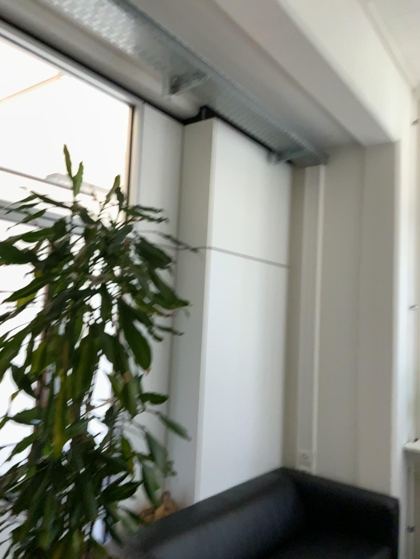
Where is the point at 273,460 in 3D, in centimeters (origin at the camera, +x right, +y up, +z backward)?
(48, -139, -346)

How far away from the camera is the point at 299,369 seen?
11.6 feet

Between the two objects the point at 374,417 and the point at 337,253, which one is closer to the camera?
the point at 374,417

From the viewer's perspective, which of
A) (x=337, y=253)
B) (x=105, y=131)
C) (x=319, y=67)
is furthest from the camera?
(x=105, y=131)

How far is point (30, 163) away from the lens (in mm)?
4516

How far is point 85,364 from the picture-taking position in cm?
162

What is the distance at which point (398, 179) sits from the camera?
11.0 feet

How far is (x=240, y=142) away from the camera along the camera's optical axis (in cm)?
324

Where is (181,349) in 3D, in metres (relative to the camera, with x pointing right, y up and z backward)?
(-0.17, -0.46, -2.85)

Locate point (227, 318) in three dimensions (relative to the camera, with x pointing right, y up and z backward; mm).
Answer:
(120, -298, -3072)

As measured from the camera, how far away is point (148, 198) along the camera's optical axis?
2838 millimetres

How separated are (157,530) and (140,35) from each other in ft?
7.93

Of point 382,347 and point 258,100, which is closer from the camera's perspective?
point 258,100

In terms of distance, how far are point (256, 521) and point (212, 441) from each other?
513 millimetres

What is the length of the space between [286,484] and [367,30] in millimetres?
2950

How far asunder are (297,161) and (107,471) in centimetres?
272

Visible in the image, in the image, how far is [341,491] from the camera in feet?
9.85

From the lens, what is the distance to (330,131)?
10.5 ft

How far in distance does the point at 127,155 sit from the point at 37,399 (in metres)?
1.46

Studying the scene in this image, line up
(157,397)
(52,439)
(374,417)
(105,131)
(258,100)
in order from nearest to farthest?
(52,439)
(157,397)
(258,100)
(374,417)
(105,131)

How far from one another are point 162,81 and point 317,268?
5.93 feet

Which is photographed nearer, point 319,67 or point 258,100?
point 319,67

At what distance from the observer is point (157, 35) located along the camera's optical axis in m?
2.23
